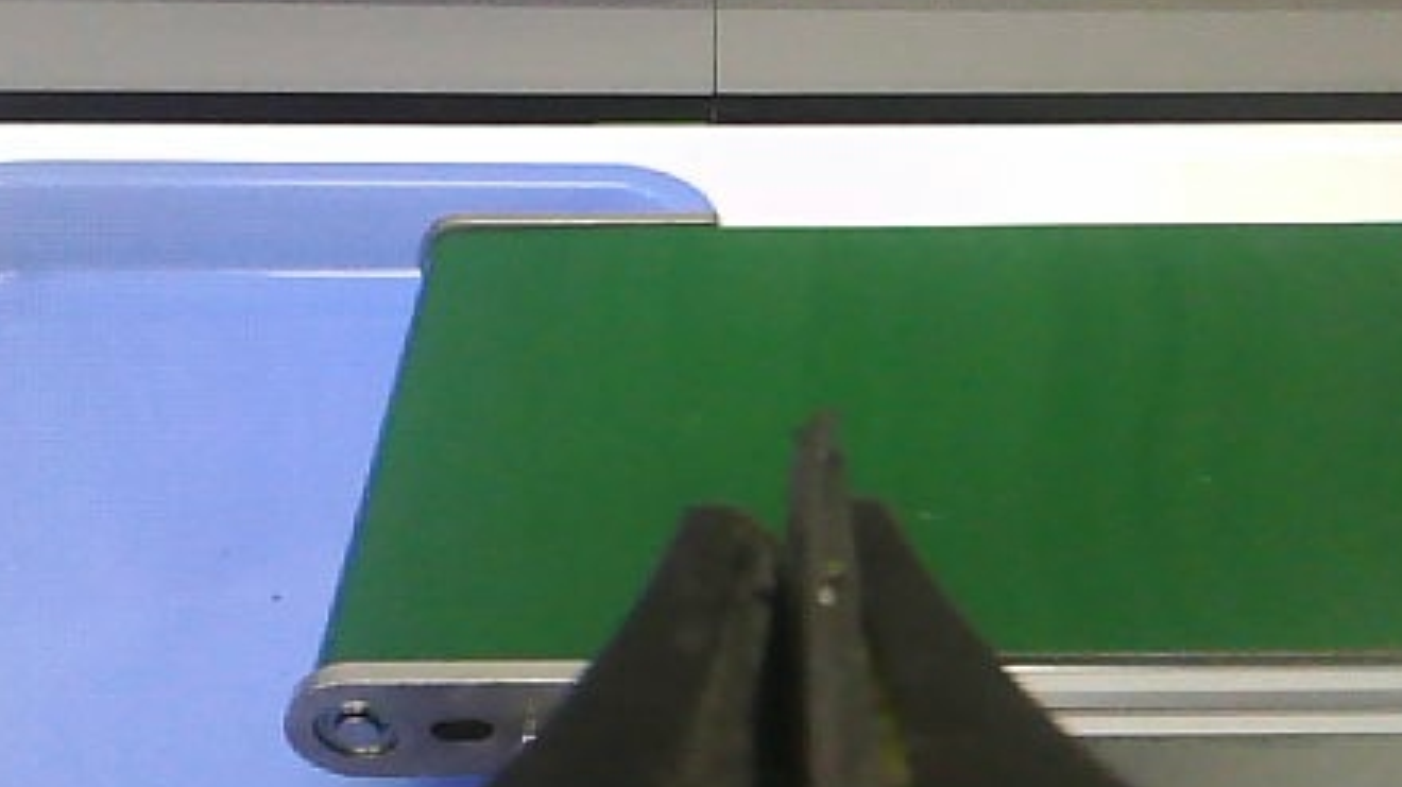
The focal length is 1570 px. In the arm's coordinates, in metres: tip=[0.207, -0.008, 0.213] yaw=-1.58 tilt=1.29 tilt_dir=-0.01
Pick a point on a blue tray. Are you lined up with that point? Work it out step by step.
Blue tray: pixel (71, 403)
Where the gripper would land if lowered straight down: below the picture
Error right in the picture ≈ -0.190 m
Error up in the picture ≈ 0.267 m
Picture right, in the arm's axes = (cos(yaw), sin(yaw)) = (cos(-1.58), sin(-1.58)) = (-0.009, -1.000)
Picture up, in the arm's axes = (-sin(yaw), cos(yaw)) = (1.000, -0.009)
Move = error right * picture right + error up * picture up = -0.190 * (-0.009, -1.000) + 0.267 * (1.000, -0.009) = (0.269, 0.188) m
Goal = tip + move = (0.207, -0.008) + (0.269, 0.188) = (0.476, 0.180) m
Distance to move = sqrt(0.269^2 + 0.188^2) = 0.328 m
Lined up (within 0.02 m)? 0.328 >= 0.02, so no
